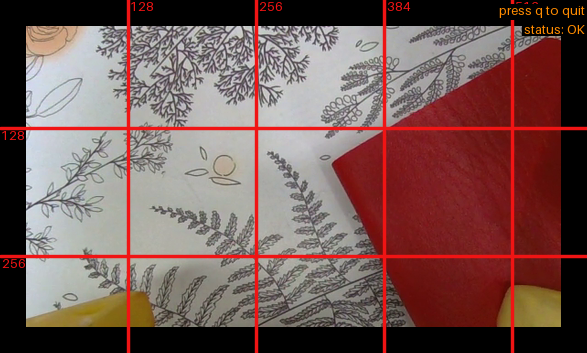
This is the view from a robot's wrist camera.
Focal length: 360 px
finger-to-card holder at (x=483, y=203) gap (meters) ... 0.05
